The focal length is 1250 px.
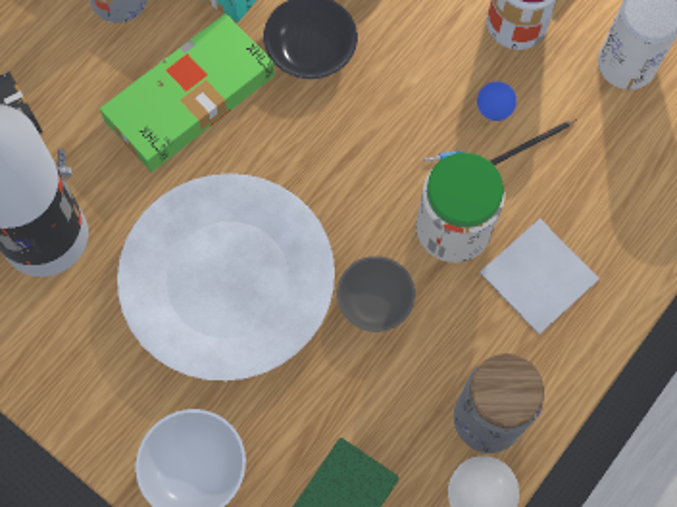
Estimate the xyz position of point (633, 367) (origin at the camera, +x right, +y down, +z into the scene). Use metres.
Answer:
(0.488, 0.190, 2.053)

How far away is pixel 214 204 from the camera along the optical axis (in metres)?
1.304

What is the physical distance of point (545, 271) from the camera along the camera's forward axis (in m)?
1.293

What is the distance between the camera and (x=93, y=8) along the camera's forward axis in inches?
53.87

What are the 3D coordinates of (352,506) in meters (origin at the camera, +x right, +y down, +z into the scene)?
(0.014, 0.236, 1.187)

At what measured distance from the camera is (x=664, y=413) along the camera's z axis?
1.804m

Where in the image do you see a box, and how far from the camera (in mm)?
[187, 93], 1314 mm

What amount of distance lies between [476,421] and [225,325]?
288 millimetres

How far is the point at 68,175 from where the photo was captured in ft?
4.321

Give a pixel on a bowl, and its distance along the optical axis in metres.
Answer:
[376,294], 1.283 metres

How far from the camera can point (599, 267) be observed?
129.8 cm

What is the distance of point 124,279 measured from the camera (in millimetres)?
1269

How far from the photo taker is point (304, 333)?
1.255m
